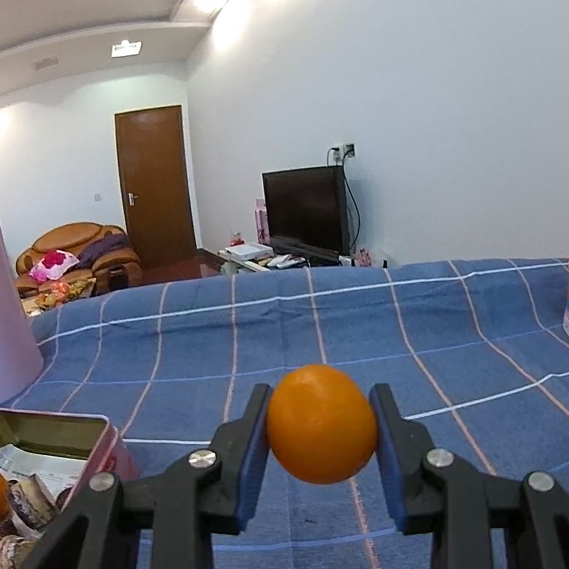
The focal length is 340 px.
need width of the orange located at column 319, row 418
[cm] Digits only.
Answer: 3.2
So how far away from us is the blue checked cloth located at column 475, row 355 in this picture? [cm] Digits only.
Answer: 31.5
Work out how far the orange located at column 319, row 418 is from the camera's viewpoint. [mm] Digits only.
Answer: 92
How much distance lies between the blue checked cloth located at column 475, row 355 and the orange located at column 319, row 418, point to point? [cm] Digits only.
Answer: 27.1
